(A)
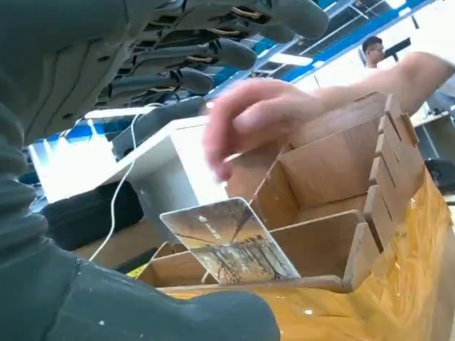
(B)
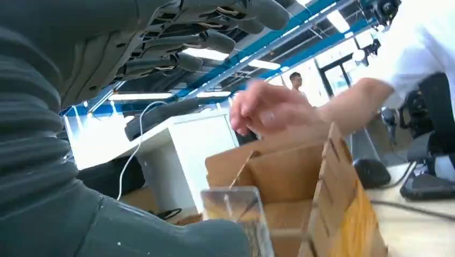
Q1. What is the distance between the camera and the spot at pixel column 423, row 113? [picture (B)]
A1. 1.423m.

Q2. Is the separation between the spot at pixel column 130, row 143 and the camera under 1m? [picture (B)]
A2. Yes.

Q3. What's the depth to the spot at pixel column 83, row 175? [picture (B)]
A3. 0.668m.

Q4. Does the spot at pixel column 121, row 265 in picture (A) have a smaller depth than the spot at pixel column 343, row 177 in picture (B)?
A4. No.

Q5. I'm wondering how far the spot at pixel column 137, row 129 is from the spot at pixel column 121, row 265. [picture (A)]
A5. 0.326m.

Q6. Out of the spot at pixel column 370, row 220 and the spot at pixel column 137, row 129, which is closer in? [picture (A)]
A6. The spot at pixel column 370, row 220.

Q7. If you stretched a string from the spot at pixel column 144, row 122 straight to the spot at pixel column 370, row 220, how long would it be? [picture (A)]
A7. 0.554m.

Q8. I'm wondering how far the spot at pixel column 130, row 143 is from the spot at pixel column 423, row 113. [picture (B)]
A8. 1.671m.

